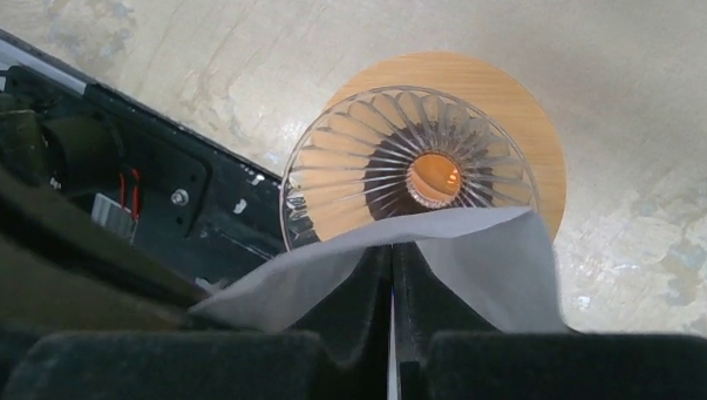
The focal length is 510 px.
pixel (265, 5) ↔ pixel (140, 157) distance (centimeters): 16.5
pixel (503, 104) / pixel (20, 122) distance (centimeters): 29.9
pixel (140, 157) depth estimate (centimeters): 43.5
pixel (126, 256) compared to pixel (573, 162), nearer: pixel (126, 256)
extra camera distance pixel (20, 122) compared to pixel (503, 104) (centimeters): 12.4
pixel (328, 53) depth (centimeters): 37.3
Euclidean pixel (328, 53)–pixel (573, 162) (centimeters): 19.1
